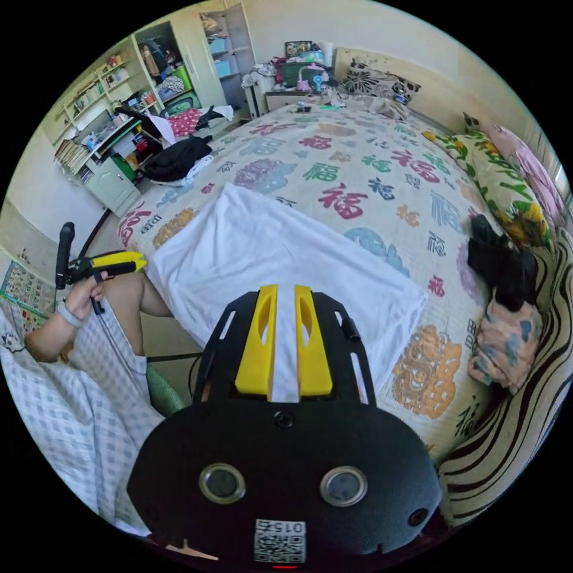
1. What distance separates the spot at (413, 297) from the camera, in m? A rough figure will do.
0.28 metres
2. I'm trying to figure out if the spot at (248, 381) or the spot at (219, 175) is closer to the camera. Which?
The spot at (248, 381)
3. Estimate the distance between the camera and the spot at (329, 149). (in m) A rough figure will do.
0.45 metres
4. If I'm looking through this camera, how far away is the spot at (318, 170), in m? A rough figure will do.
0.41 metres
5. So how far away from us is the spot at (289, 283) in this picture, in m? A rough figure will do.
0.31 metres
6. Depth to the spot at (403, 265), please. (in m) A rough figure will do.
0.30 metres
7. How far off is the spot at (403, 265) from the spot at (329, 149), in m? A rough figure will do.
0.48 metres
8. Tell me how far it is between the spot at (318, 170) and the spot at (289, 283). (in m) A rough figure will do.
0.36 metres
